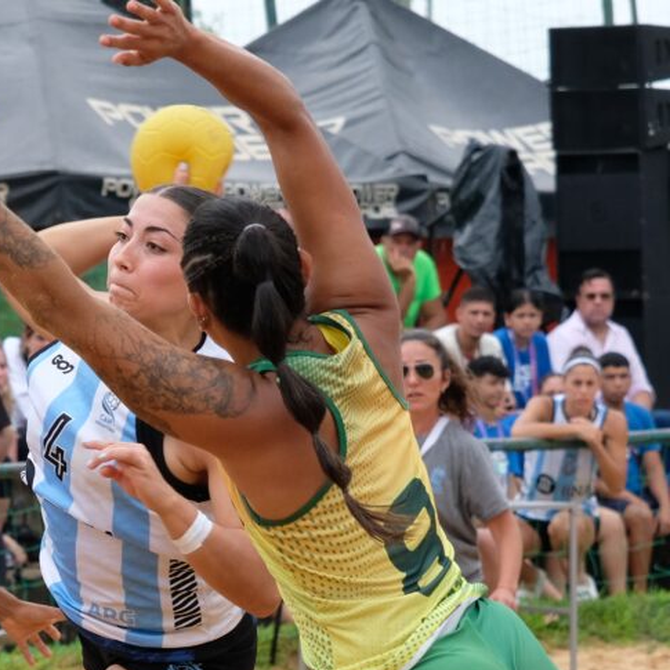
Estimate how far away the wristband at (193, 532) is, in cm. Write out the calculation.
Endpoints: (208, 517), (179, 554)
True size ~ 7.0 cm
Size in pixels = sqrt((208 - 179)**2 + (554 - 517)**2) = 47 px
Focal length ~ 4700 px
Distance = focal length * true size / size in pixels = 4700 * 7.0 / 47 = 700.0 cm
